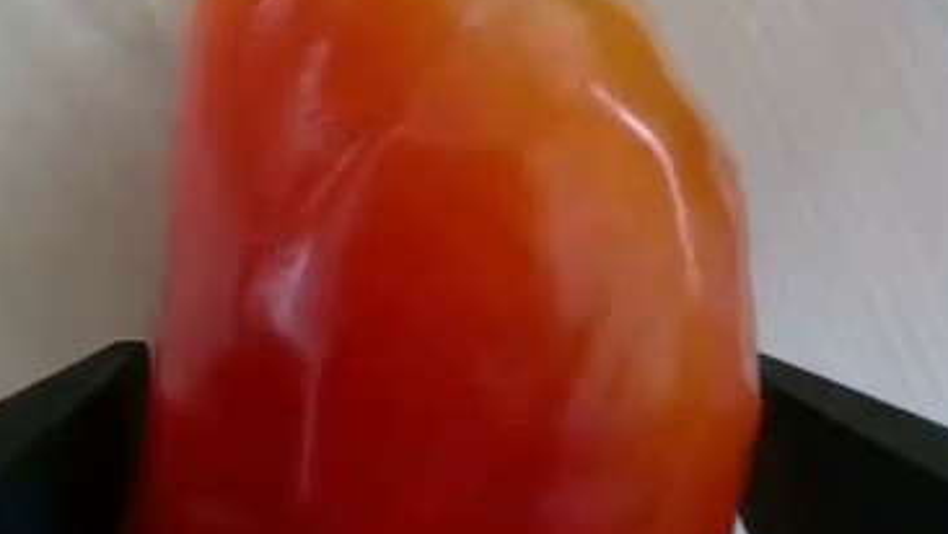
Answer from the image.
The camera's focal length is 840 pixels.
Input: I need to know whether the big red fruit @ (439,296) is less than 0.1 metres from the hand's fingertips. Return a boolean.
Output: True
